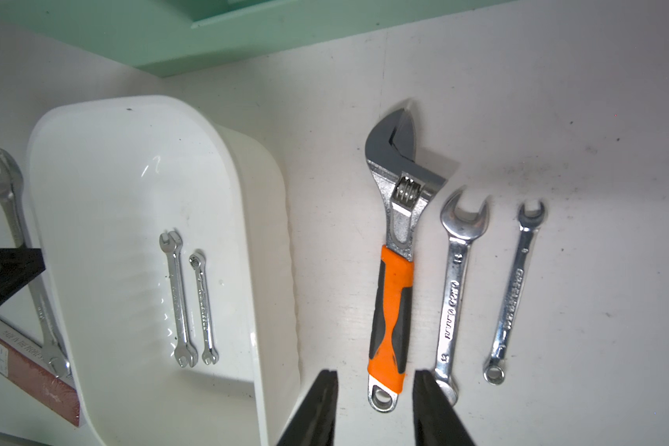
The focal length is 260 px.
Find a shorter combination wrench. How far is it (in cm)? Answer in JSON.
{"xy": [515, 293], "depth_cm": 17.2}
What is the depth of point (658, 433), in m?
0.168
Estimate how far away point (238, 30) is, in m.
0.156
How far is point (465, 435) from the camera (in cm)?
6.5
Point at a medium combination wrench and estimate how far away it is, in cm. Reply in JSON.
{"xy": [453, 285], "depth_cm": 17.9}
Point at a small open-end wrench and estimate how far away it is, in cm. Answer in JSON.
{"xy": [178, 302], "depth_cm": 23.9}
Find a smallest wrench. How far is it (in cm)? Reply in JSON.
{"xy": [204, 309], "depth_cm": 23.3}
